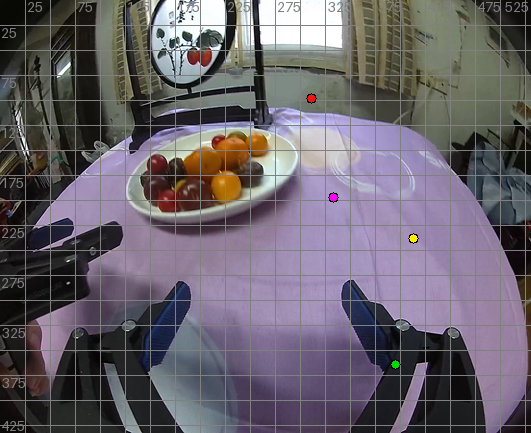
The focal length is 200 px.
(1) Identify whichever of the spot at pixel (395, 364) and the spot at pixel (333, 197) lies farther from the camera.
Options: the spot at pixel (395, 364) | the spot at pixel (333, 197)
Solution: the spot at pixel (333, 197)
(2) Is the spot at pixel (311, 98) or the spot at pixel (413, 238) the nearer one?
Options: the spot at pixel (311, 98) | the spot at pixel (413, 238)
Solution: the spot at pixel (413, 238)
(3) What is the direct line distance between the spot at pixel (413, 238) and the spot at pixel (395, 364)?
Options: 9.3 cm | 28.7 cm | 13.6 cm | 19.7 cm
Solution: 19.7 cm
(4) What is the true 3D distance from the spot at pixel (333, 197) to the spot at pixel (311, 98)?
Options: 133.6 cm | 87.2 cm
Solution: 87.2 cm
